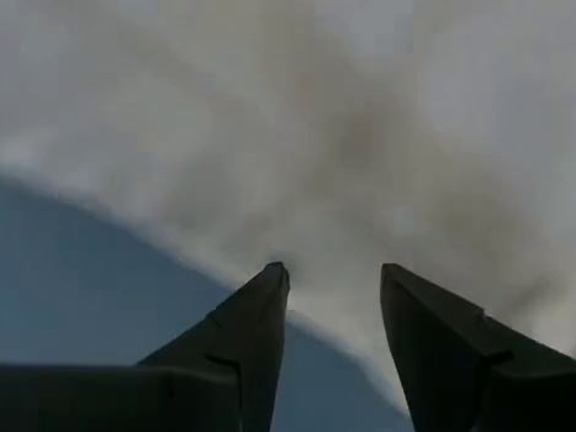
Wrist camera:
Measured from the camera, the spot at (221, 32) is 9 centimetres away.
The distance from the camera to the spot at (67, 110) is 9 centimetres.
Of the spot at (299, 143) and the spot at (431, 384), the camera is closer to the spot at (431, 384).
In the comparison between the spot at (101, 405) and the spot at (121, 100), the closer to the camera is the spot at (101, 405).
